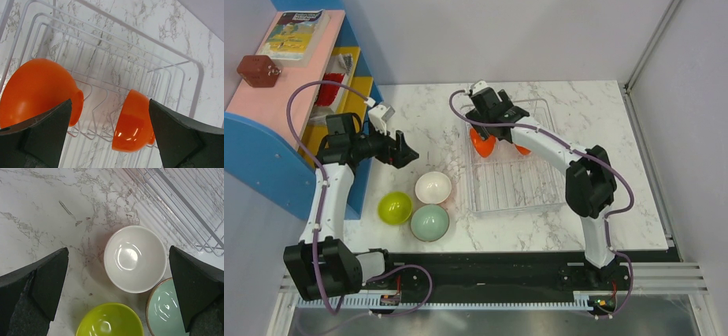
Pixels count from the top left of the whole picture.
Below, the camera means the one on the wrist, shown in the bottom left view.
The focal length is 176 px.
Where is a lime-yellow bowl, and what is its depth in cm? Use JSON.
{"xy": [108, 323], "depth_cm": 30.8}
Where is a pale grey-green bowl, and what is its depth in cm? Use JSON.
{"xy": [167, 311], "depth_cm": 33.3}
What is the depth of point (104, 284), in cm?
33.8
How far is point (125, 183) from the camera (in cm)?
38.7
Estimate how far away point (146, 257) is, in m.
0.346
